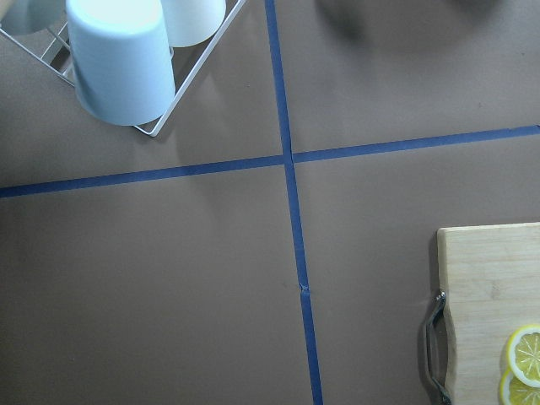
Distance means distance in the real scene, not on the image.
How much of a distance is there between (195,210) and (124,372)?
0.178 meters

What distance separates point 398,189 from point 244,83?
0.634ft

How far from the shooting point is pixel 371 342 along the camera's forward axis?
402mm

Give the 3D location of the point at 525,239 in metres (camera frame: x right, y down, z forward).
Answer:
(0.257, 0.035, 0.394)

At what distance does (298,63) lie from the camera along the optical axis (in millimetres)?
405

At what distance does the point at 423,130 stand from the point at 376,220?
106 millimetres

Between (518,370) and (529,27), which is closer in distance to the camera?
(518,370)

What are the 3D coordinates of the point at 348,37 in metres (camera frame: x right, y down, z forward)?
(0.080, -0.173, 0.407)

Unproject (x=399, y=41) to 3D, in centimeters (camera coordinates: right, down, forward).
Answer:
(13.4, -17.0, 40.8)

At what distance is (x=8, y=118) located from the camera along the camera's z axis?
1.298 feet

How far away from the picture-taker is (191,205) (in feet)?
1.311

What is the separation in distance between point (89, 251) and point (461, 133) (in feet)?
1.317

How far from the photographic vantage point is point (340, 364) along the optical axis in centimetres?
40.1

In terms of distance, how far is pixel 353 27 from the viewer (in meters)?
0.407

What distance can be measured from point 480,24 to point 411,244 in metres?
0.242

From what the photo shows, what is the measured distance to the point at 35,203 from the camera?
1.296 ft

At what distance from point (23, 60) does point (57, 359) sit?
12.02 inches

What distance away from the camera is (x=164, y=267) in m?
0.398

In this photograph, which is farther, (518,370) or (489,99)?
(489,99)

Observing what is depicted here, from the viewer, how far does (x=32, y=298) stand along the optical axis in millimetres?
393
